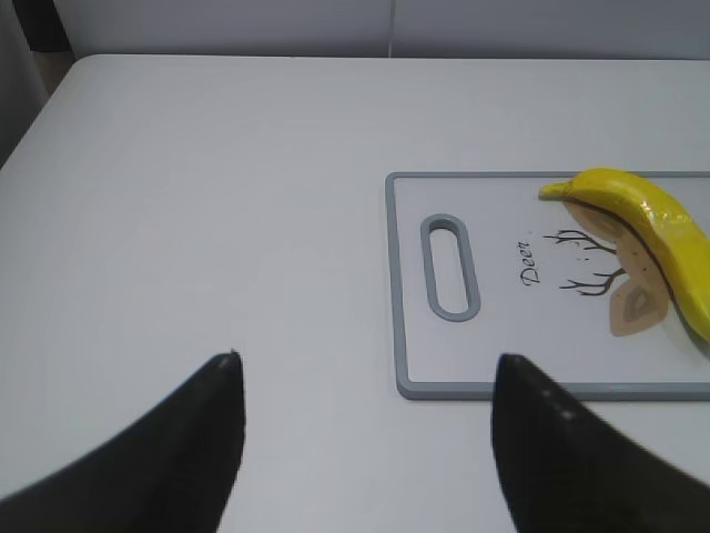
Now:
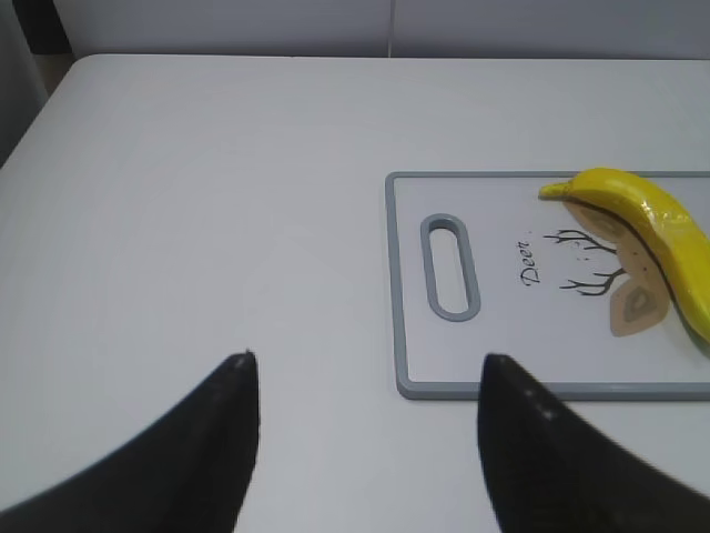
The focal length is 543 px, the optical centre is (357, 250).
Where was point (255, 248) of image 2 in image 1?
[255, 248]
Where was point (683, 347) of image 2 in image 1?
[683, 347]
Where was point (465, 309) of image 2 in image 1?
[465, 309]
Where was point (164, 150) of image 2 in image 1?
[164, 150]
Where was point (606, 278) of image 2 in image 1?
[606, 278]
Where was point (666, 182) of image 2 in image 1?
[665, 182]
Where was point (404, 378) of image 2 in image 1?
[404, 378]
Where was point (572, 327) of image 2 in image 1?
[572, 327]
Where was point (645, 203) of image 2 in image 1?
[644, 203]
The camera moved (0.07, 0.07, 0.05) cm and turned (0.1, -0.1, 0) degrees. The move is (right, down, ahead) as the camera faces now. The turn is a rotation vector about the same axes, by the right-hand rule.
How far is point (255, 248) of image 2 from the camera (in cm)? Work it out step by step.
In image 1: (255, 248)
Lens distortion: small
Corrected for the turn = (255, 248) rotated by (-0.1, 0.1, 0) degrees = (256, 249)
Shift in x = 256 - 255 = 1 px, too small to triangulate
Estimated depth: about 46.9 cm
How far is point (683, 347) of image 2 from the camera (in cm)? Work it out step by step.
In image 1: (683, 347)
Lens distortion: small
Corrected for the turn = (683, 347) rotated by (-0.1, 0.1, 0) degrees = (684, 348)
Shift in x = 684 - 683 = 1 px, too small to triangulate
Estimated depth: about 39.4 cm
